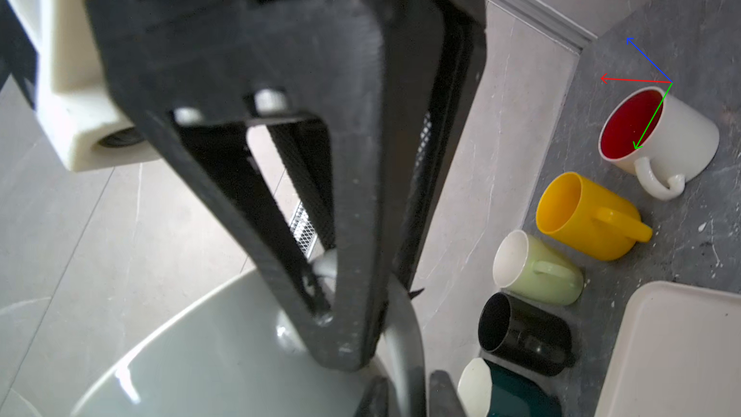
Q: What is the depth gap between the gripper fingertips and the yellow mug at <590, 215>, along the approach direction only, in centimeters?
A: roughly 26.6 cm
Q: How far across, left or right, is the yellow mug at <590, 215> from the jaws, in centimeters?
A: 21.5 cm right
